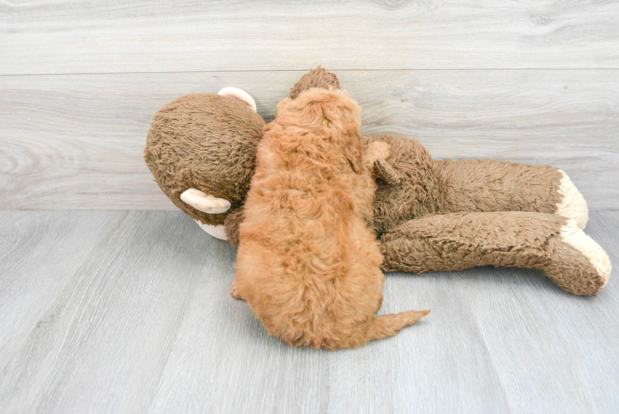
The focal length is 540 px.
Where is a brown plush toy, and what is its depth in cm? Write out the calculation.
Position in the image: (403, 200)
Opposite edges: (148, 140), (602, 250)
Apparent size = sqrt((602 - 148)^2 + (250 - 140)^2) = 467 px
Real size: about 52.0 cm
Distance from the camera = focal length * real size / apparent size = 540 * 52.0 / 467 = 60.1 cm
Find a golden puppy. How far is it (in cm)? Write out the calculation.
Position in the image: (315, 229)
Opposite edges: (307, 90), (321, 346)
Apparent size = sqrt((321 - 307)^2 + (346 - 90)^2) = 256 px
Real size: about 25.0 cm
Distance from the camera = focal length * real size / apparent size = 540 * 25.0 / 256 = 52.7 cm
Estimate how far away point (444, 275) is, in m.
0.625
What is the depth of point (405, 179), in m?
0.617
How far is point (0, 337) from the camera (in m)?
0.574
